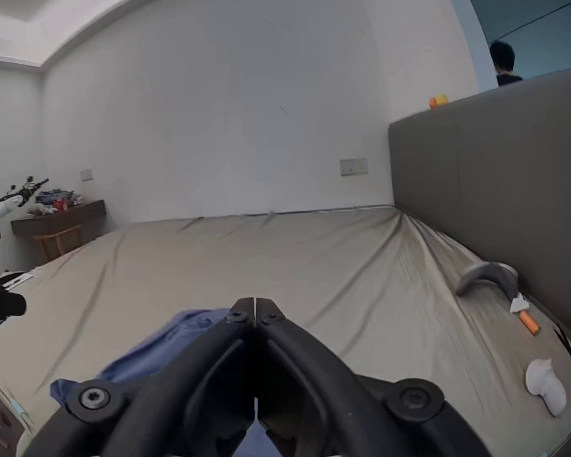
(1) How far away does the spot at pixel (147, 143) sit from the point where this was shot? In feet, please. Answer in JSON.
Solution: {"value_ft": 4.6}
(2) How far away does the spot at pixel (115, 206) sit from the point where this was shot? In feet, please. Answer in JSON.
Solution: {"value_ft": 5.2}
(3) How far away does the spot at pixel (177, 242) sit from the point where this was shot? In feet, please. Answer in JSON.
Solution: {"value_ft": 3.6}
(4) How far away does the spot at pixel (363, 309) sit from the point where this was shot? In feet, please. Answer in JSON.
Solution: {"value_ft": 1.7}
(5) How far away does the spot at pixel (88, 85) sit from the point where this was shot? In feet, please. Answer in JSON.
Solution: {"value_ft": 4.1}
(6) How far away does the spot at pixel (157, 200) sit from the point where this was shot? In feet, please. Answer in JSON.
Solution: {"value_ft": 5.1}
(7) Please tell me the depth of the spot at pixel (369, 10) as seen from the camera. In feet, please. Answer in JSON.
Solution: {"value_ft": 3.3}
(8) Quick check: how far is the spot at pixel (369, 10) from the spot at pixel (147, 143)? In feet, please. Answer in JSON.
Solution: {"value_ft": 6.0}
